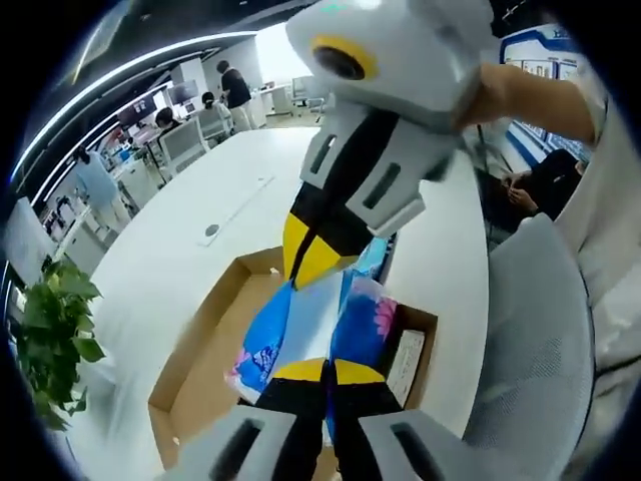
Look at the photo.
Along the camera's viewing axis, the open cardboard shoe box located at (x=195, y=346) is 258 millimeters out.
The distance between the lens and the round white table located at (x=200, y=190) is 585 millimeters.
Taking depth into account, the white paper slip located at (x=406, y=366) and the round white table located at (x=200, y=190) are 737 millimeters apart.
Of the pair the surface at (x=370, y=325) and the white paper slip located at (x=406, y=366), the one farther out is the white paper slip located at (x=406, y=366).
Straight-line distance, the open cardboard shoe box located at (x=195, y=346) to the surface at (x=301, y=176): 295 millimeters.
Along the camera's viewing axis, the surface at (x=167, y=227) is 490 millimeters out.
